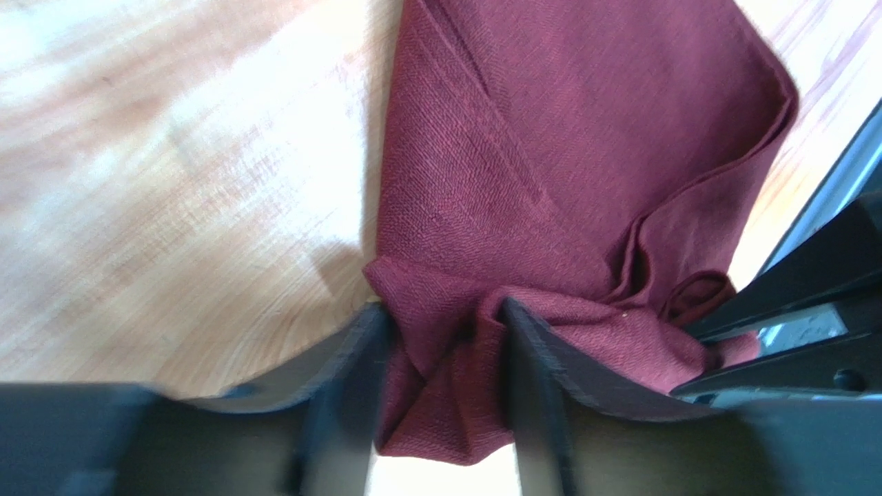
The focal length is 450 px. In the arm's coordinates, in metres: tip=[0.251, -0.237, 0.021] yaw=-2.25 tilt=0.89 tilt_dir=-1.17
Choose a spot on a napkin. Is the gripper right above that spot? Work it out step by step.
Napkin: at (559, 145)
Going straight down, the gripper lands at: (445, 309)
Error right in the image ~ 0.058 m
Error up in the image ~ 0.059 m
Image right, in the arm's axes = (cos(yaw), sin(yaw)) = (cos(-2.25), sin(-2.25)) = (-0.628, -0.778)
Image up, in the arm's axes = (-sin(yaw), cos(yaw)) = (0.778, -0.628)
Move = error right * image right + error up * image up = 0.058 * (-0.628, -0.778) + 0.059 * (0.778, -0.628) = (0.009, -0.082) m
Goal = tip + move = (0.251, -0.237) + (0.009, -0.082) = (0.260, -0.319) m
Length of the move = sqrt(0.009**2 + (-0.082)**2) = 0.082 m
Lined up (within 0.02 m)? 0.082 >= 0.02, so no
